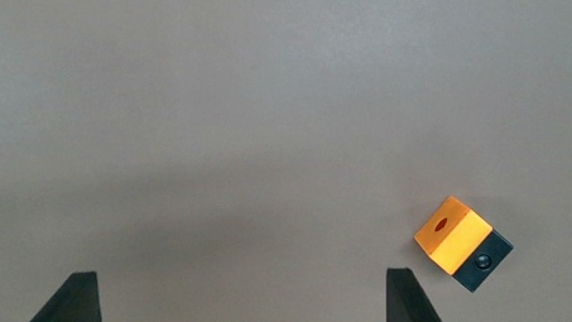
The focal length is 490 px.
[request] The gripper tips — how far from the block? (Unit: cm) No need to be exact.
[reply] 44
